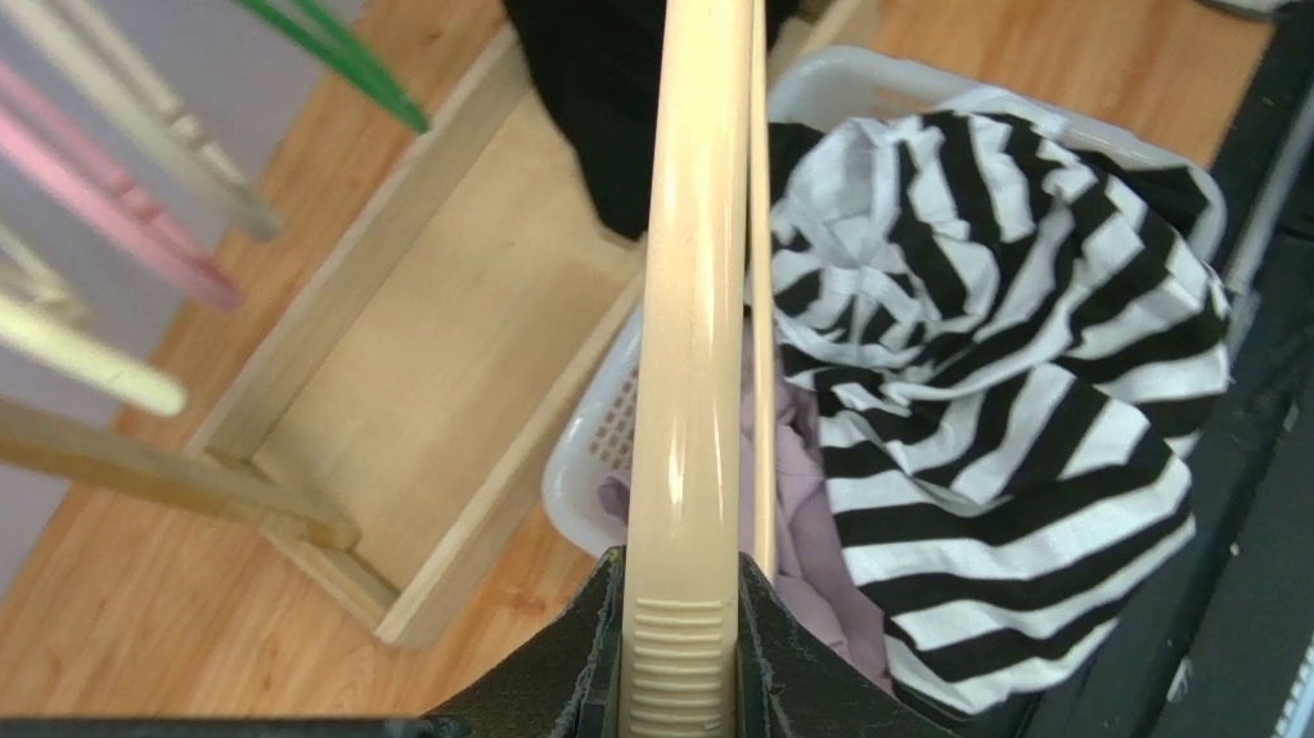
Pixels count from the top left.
Horizontal direction for moving the lilac garment at pixel (831,608) to the black garment at pixel (590,40)? (left/right)
=> left
To reach the striped garment at pixel (1002,306), which way would the black garment at pixel (590,40) need to slide across the image, right or left?
=> right
With the gripper camera view in mind, would the striped garment at pixel (1002,306) be narrower than 10 centimeters?
=> nope
